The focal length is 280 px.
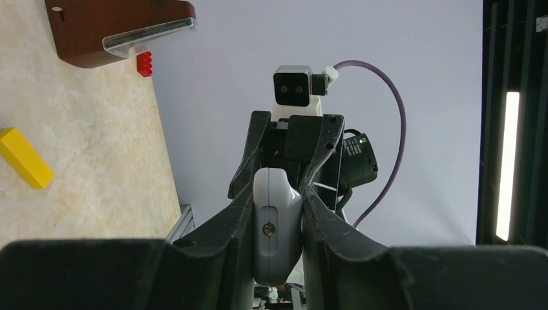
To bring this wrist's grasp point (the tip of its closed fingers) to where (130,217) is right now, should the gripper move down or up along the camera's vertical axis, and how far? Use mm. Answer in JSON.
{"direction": "down", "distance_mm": 104}

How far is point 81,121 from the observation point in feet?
1.45

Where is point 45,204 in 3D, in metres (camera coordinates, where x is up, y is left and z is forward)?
(-0.064, 0.300, 0.355)

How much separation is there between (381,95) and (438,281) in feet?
2.83

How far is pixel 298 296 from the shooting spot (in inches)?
28.91

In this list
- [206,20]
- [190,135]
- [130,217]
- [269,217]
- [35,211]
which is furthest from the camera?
[190,135]

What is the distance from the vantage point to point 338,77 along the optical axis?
803 millimetres

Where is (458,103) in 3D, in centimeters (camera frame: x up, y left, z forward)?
(15.8, -54.6, 83.9)

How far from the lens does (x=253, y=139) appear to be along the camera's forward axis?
0.29 metres

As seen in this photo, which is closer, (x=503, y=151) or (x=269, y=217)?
(x=269, y=217)

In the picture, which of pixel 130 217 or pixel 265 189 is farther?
pixel 130 217

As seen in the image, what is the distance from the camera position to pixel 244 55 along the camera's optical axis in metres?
0.78

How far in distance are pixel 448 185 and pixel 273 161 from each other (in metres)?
0.82

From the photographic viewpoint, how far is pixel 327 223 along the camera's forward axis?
0.09 m

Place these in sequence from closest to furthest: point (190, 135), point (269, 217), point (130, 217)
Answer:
point (269, 217), point (130, 217), point (190, 135)

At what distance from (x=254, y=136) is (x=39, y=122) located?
0.30 m

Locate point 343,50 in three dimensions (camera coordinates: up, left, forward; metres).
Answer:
(0.298, -0.184, 0.788)

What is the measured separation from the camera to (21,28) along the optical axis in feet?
1.16

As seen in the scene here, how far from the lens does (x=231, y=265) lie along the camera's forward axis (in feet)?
0.21

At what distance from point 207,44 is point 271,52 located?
0.18 m

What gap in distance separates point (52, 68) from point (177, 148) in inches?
17.60

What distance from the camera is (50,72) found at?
39.0 cm

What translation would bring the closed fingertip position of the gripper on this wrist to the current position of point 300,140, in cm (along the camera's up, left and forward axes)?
(3.5, -2.4, 15.2)

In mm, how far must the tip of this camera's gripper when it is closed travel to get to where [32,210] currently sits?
356

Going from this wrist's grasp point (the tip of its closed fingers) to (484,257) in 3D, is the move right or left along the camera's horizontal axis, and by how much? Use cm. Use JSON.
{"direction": "right", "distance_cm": 2.4}

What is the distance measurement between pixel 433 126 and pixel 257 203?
0.89m

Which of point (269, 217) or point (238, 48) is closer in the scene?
point (269, 217)
